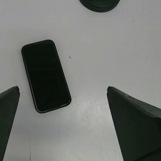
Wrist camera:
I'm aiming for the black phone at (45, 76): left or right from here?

left

